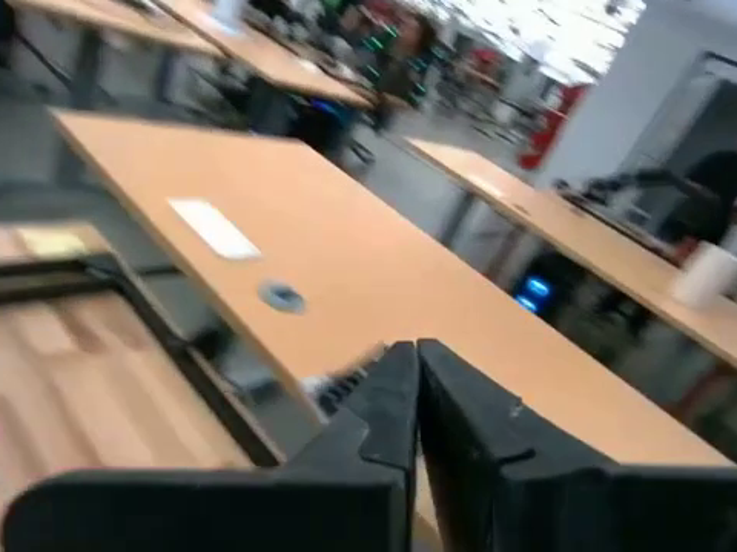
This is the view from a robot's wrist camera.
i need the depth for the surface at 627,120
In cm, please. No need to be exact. 344 cm
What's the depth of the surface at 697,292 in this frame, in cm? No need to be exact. 184 cm
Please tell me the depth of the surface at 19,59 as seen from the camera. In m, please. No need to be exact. 2.85 m
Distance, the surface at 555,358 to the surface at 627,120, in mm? 3098 mm
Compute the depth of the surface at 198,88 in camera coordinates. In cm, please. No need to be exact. 374 cm
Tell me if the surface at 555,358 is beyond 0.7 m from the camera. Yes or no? yes
